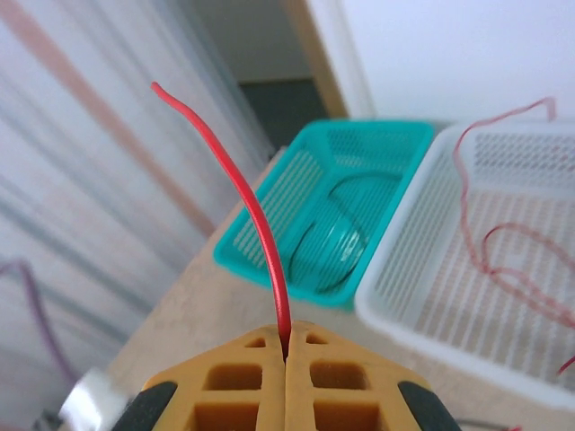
Q1. Could you figure out which of the point at column 246, row 30 and the point at column 552, row 415 is farther away?
A1. the point at column 246, row 30

Q2. Farther one, the point at column 441, row 313 or the point at column 302, row 218?
A2. the point at column 302, row 218

Q3. Guess how far the point at column 473, row 245 is from the lens.
A3. approximately 50.5 cm

